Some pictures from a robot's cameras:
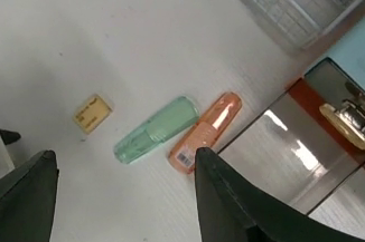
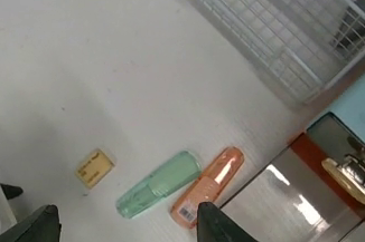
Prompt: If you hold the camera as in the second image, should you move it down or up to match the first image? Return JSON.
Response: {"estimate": "down"}

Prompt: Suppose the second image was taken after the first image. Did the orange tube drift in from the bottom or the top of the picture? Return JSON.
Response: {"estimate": "the top"}

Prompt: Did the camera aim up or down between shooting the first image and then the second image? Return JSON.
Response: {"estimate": "up"}

